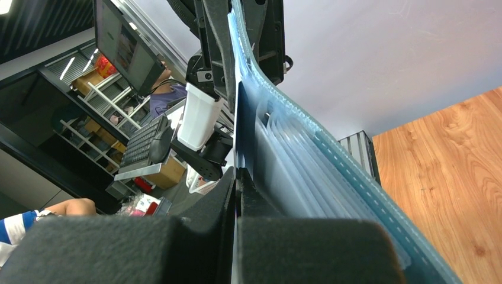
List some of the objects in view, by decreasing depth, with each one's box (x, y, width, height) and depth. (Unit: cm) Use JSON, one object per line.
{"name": "cardboard box", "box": [85, 120, 16, 13], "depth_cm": 428.1}
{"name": "metal shelf rack", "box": [54, 120, 65, 56], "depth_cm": 405.8}
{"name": "cardboard box", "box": [72, 69, 32, 27], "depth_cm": 401.7}
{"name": "metal shelf rack", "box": [79, 73, 71, 65], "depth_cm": 388.9}
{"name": "black keyboard", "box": [120, 115, 49, 52], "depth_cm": 75.3}
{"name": "black computer monitor", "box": [94, 0, 71, 95], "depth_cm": 62.3}

